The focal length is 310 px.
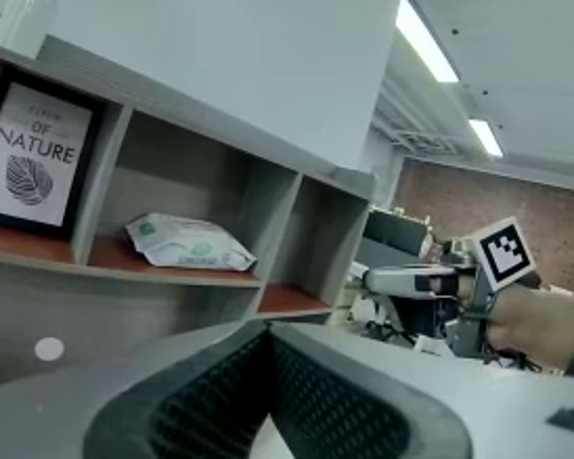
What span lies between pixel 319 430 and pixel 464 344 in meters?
0.334

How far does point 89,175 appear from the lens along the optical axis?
1.268 feet

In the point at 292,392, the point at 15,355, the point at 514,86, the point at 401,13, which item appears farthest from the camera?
the point at 514,86

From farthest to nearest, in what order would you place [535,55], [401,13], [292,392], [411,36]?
[535,55] > [411,36] > [401,13] > [292,392]

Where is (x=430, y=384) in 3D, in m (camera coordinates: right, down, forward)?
(0.034, 0.038, 0.072)

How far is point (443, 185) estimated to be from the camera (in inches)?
184.78

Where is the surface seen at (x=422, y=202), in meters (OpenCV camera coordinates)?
(2.145, -0.388, 4.850)

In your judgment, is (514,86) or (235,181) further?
(514,86)

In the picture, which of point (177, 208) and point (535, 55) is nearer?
point (177, 208)

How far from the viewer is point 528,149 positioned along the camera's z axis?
11.784 feet

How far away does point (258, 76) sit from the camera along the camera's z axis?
1.878 feet

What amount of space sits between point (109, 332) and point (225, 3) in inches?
25.45

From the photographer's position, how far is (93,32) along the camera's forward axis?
356mm

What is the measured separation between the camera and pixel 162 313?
23.77 inches

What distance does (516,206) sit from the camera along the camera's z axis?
13.314 ft

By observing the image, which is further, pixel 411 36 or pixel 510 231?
pixel 411 36

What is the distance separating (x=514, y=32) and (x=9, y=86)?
2.862 meters

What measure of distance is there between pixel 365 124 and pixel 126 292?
730 mm

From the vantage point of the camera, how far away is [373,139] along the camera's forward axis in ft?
13.010

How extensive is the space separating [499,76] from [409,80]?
0.929 meters

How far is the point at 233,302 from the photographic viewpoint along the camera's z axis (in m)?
0.613

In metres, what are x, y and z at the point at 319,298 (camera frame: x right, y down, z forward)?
(0.080, 0.171, 0.785)

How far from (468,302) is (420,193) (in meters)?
4.975
